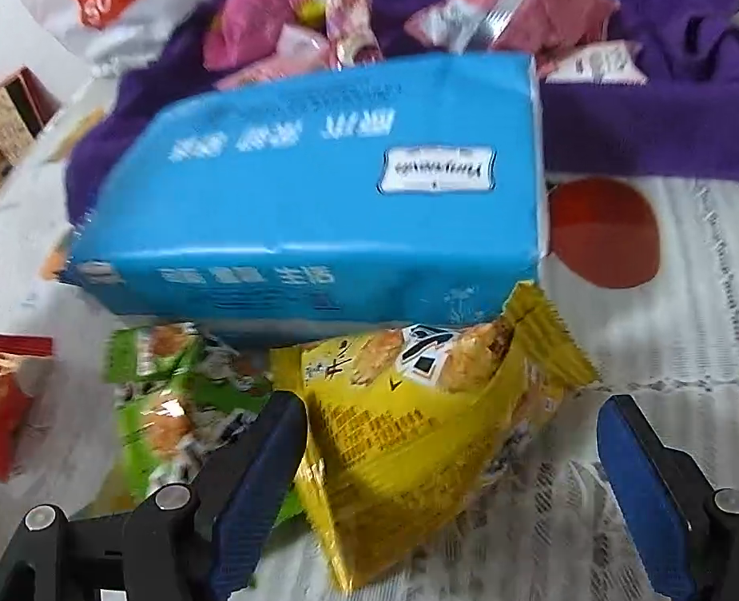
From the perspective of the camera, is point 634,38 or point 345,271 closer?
point 345,271

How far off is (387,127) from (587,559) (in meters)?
0.125

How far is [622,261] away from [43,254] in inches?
12.56

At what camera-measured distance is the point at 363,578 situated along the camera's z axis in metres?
0.110

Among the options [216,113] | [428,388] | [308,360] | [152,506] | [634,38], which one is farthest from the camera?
[634,38]

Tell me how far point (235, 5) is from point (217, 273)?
0.215 m

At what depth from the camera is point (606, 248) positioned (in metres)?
0.155

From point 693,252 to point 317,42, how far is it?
0.216m

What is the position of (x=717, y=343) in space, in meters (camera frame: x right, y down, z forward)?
(0.105, 0.015, 0.123)

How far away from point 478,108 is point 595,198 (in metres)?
0.072

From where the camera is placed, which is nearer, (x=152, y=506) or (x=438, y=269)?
(x=152, y=506)

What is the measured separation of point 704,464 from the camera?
10.6 cm

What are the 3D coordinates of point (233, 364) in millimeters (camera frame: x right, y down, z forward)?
(-40, 18, 139)

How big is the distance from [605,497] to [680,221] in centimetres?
10.3

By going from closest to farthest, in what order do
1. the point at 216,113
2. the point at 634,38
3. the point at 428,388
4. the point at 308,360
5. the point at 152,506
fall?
1. the point at 152,506
2. the point at 428,388
3. the point at 308,360
4. the point at 216,113
5. the point at 634,38

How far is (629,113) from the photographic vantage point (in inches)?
5.88

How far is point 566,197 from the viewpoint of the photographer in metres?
0.171

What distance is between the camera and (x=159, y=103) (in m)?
0.273

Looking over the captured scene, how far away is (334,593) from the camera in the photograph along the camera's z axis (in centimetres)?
11.7

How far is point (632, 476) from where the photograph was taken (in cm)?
7.6

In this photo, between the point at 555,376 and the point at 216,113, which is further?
the point at 216,113

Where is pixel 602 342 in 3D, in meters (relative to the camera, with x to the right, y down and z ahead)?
(0.070, 0.013, 0.137)

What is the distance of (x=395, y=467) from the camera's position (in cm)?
10.1
